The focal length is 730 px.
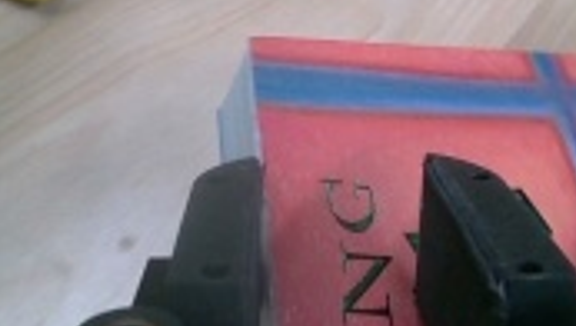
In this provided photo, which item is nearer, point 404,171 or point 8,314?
point 404,171

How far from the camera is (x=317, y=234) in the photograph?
9.7 cm

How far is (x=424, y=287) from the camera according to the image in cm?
9.2

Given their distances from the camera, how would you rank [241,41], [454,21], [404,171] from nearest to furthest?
1. [404,171]
2. [241,41]
3. [454,21]

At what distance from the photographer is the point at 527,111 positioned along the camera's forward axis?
11.9 cm

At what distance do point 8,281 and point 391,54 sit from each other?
9.2 cm

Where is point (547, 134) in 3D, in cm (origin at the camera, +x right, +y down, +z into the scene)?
(4.1, -0.4, 11.6)

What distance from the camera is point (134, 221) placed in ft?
0.54

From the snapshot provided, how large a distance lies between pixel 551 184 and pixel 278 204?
0.04 metres

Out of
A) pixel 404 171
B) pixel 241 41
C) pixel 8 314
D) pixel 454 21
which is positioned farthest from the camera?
pixel 454 21

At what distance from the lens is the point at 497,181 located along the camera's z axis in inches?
3.57

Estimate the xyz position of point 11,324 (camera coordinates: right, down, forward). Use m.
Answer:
(-0.057, 0.033, 0.147)

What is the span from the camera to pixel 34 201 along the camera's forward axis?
0.16 metres

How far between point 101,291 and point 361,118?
7.6 centimetres

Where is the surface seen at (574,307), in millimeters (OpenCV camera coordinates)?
(29, 15, 73)

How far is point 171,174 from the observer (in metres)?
0.17

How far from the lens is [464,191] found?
3.45 inches

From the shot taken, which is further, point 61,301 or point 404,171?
point 61,301

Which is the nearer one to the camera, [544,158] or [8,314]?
[544,158]

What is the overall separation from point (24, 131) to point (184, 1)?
0.191 feet

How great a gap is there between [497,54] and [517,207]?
0.05 m

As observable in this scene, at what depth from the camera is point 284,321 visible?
9.0 cm

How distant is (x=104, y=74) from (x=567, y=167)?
0.12 meters
